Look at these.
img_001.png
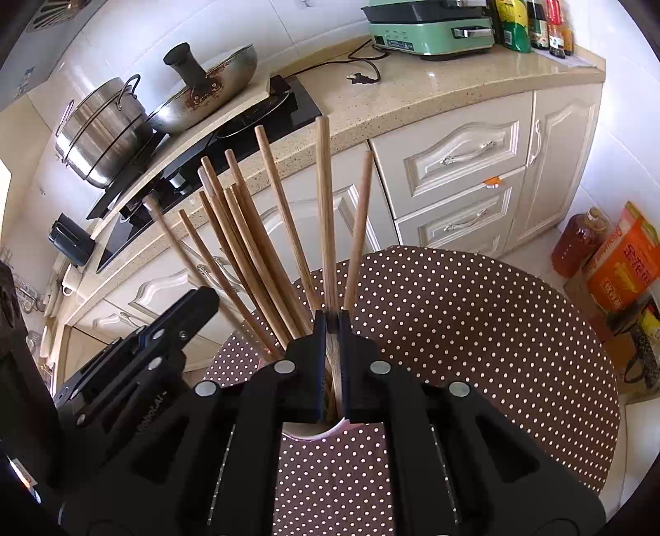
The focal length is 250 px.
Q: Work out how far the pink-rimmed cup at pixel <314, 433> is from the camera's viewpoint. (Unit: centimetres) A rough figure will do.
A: 14 centimeters
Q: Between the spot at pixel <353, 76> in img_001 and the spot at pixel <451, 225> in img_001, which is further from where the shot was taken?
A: the spot at pixel <451, 225> in img_001
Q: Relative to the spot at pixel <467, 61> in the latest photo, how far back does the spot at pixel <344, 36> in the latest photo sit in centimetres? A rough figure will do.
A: 25 centimeters
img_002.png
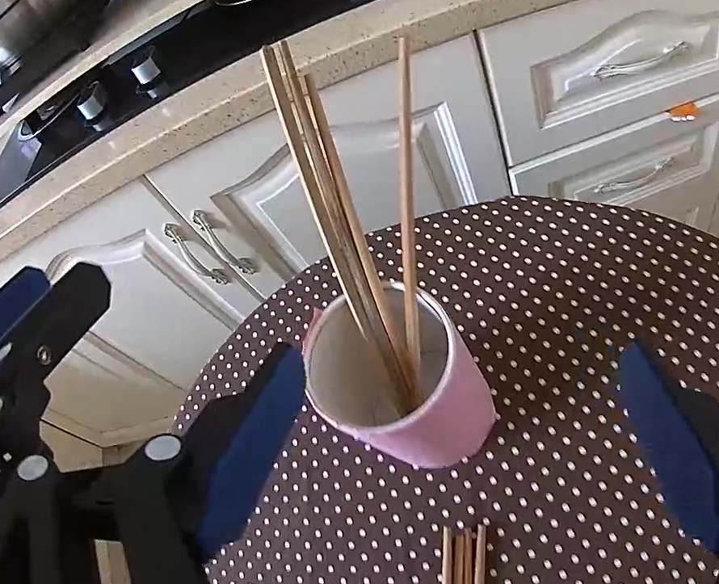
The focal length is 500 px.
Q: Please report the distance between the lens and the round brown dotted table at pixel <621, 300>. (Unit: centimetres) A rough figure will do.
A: 31 centimeters
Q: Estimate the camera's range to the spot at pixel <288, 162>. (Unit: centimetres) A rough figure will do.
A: 55 centimeters
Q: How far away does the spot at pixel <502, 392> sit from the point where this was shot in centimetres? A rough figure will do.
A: 31 centimeters
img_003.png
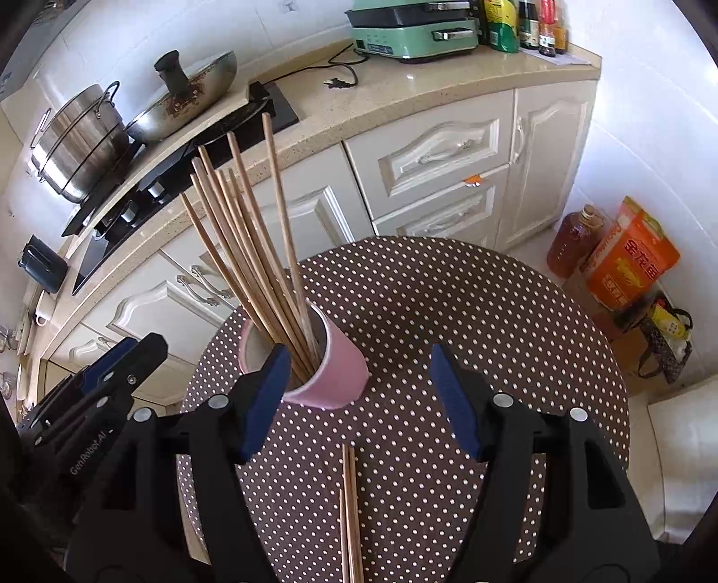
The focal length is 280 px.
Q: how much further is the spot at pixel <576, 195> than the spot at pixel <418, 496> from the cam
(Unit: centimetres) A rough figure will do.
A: 58 centimeters
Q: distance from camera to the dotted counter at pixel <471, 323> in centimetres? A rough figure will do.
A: 27 centimeters
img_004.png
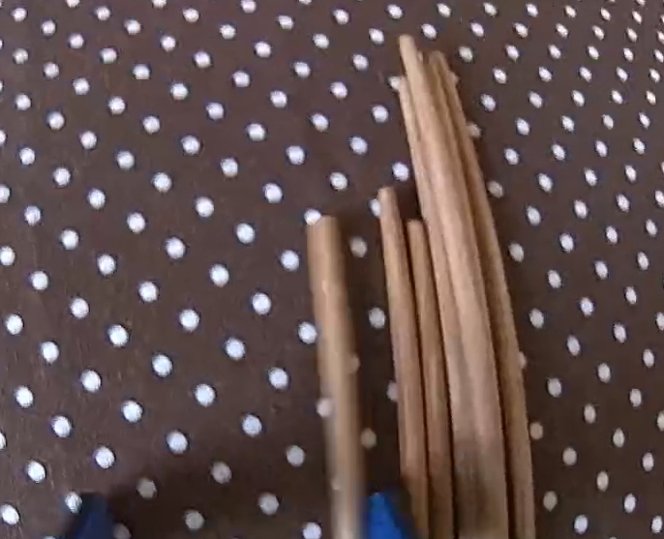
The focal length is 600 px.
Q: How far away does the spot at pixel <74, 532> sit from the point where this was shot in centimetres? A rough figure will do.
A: 9 centimeters
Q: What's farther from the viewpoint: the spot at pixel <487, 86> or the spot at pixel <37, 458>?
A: the spot at pixel <487, 86>
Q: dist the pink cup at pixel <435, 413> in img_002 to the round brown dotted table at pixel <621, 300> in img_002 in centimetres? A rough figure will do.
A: 17 centimeters
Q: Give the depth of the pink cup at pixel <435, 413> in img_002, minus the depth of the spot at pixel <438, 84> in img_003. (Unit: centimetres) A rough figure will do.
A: -17 centimeters
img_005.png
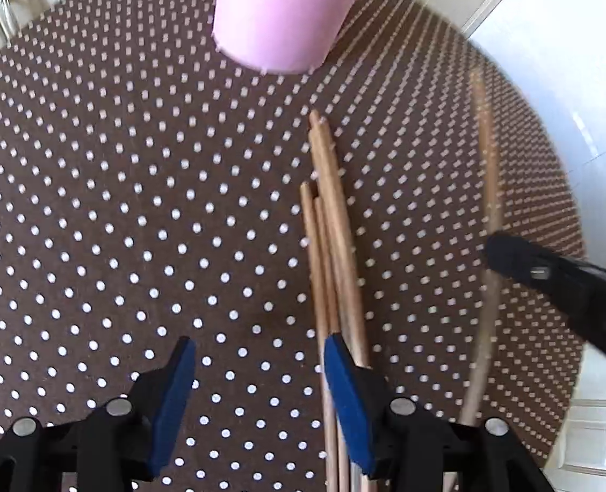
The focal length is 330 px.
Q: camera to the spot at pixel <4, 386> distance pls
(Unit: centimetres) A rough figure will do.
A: 9 centimeters
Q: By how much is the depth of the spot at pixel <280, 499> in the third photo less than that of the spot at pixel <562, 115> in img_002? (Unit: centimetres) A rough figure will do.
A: 32 centimeters
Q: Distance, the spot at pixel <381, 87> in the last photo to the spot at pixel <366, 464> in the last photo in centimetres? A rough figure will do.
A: 22 centimeters
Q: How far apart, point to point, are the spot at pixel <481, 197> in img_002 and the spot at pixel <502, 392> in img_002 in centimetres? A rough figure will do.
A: 39 centimeters
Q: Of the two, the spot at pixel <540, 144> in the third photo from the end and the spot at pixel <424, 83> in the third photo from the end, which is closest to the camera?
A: the spot at pixel <424, 83> in the third photo from the end
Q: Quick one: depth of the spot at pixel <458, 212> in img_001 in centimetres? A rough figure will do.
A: 57 centimeters
